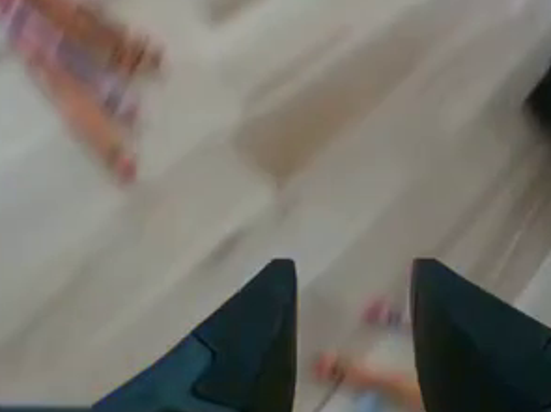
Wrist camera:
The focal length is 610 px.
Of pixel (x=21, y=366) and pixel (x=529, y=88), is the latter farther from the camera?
Yes
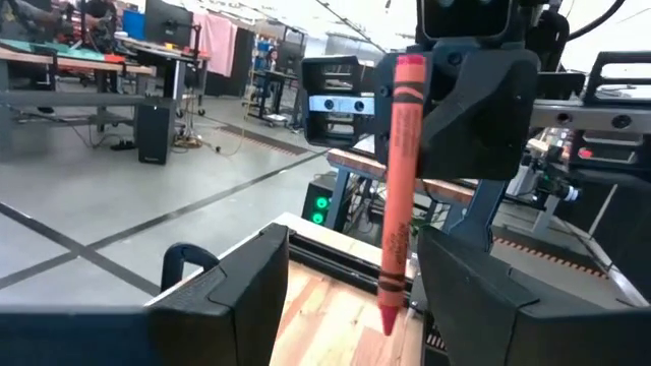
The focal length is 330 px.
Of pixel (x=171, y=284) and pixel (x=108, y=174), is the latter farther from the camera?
Yes
